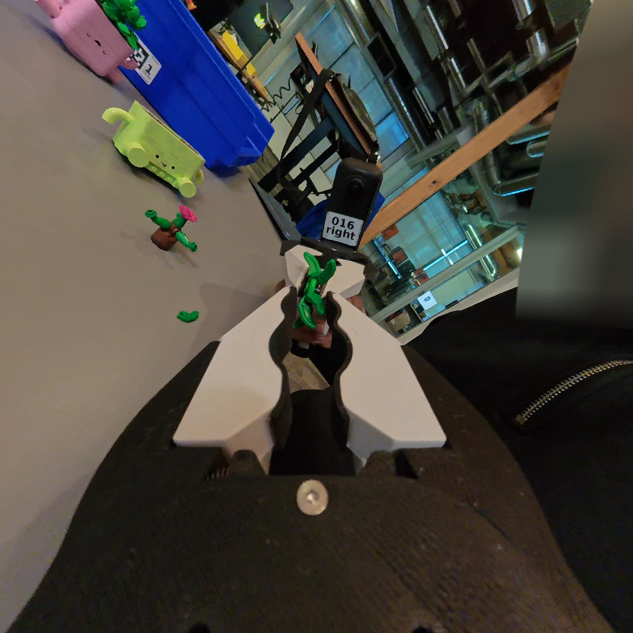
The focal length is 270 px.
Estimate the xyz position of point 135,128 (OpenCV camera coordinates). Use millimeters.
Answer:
(-155, -161, 227)

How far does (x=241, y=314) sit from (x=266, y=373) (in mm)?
184

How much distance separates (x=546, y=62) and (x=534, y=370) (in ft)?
11.73

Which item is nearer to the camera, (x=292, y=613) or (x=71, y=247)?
(x=292, y=613)

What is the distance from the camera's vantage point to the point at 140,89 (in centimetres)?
35.1

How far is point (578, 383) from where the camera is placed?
17.3cm

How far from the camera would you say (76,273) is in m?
0.14

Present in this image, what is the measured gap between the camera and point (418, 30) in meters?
3.58

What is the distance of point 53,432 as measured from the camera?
102 mm

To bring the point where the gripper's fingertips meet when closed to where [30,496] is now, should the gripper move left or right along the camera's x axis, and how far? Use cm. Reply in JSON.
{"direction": "left", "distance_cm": 9.6}

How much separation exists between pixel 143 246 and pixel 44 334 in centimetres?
10.1

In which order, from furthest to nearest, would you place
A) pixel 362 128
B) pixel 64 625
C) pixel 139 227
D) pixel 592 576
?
pixel 362 128 > pixel 139 227 > pixel 592 576 > pixel 64 625

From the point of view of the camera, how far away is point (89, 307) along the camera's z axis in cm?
14.1

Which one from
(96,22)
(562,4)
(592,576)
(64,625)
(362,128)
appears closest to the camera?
(64,625)

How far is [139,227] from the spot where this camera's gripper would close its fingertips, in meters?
0.16

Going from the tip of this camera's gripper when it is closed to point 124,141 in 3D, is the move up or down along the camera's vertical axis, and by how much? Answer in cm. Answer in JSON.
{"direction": "up", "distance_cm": 13.8}

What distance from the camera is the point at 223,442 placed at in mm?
63

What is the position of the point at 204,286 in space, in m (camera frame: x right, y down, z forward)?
(-0.098, -0.027, 0.232)

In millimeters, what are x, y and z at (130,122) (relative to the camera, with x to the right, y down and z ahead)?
(-161, -168, 229)

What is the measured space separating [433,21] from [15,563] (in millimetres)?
5048

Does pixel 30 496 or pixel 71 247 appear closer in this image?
pixel 30 496

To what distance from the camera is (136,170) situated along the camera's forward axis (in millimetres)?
247

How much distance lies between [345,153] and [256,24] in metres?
4.26

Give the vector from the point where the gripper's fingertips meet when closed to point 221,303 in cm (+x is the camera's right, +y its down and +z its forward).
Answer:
(-8.6, 0.3, 8.7)

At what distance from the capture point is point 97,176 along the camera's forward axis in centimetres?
20.1

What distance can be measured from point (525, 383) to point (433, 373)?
0.17 m

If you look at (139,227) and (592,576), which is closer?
(592,576)
